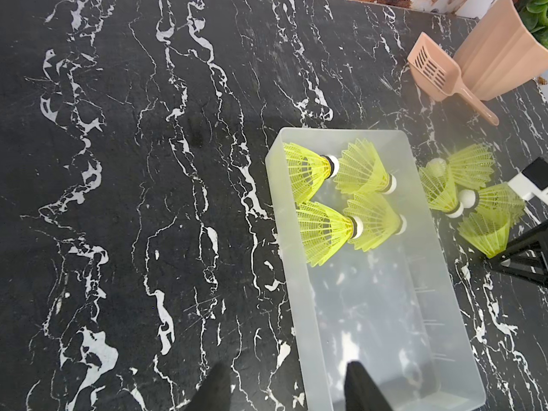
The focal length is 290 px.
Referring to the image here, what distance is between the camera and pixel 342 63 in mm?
441

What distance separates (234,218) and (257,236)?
3.1 centimetres

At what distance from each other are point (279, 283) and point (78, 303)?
178mm

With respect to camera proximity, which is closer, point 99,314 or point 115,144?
point 99,314

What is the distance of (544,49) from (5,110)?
659mm

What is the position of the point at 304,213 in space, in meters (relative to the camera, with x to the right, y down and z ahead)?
(0.032, 0.008, 0.303)

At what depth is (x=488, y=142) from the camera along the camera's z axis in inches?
19.63

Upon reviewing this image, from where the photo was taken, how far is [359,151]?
0.34 metres

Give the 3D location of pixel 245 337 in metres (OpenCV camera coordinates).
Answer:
(-0.027, 0.119, 0.282)

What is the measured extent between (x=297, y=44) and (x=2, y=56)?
1.083 ft

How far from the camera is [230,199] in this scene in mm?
321

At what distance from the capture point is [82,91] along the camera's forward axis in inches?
12.16

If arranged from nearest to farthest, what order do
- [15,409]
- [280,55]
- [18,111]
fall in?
[15,409]
[18,111]
[280,55]

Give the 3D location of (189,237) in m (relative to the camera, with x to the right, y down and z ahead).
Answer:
(-0.083, 0.030, 0.295)

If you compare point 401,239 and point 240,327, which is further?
point 401,239

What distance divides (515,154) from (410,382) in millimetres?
446

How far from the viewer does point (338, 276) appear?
330 mm

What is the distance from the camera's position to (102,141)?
0.981 ft

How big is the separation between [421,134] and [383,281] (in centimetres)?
23.8

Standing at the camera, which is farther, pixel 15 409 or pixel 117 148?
pixel 117 148

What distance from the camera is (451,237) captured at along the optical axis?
1.320 ft

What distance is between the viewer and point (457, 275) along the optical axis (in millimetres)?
385

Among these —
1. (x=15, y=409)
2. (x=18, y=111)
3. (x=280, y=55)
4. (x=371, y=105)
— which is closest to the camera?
(x=15, y=409)
